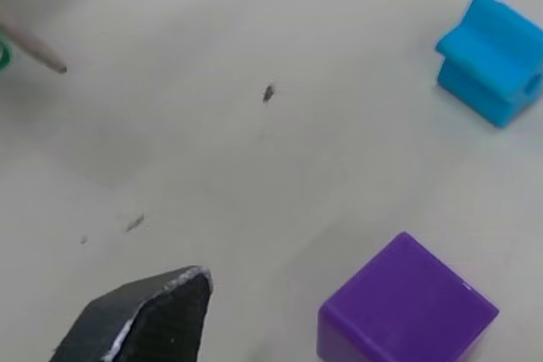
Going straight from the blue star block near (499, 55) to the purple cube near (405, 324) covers 9.7 centimetres.
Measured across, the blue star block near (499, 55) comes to 3.4 centimetres.
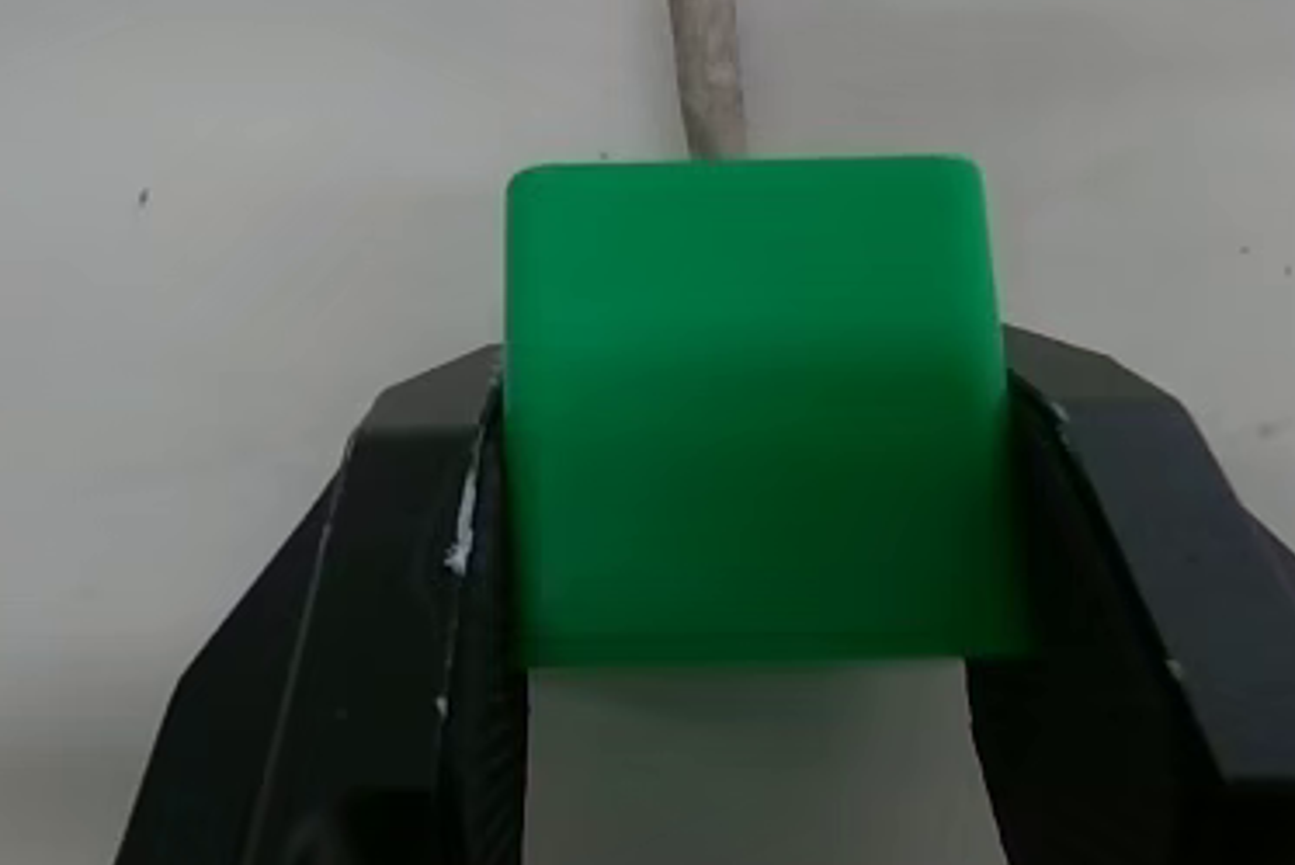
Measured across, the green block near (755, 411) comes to 2.8 centimetres.
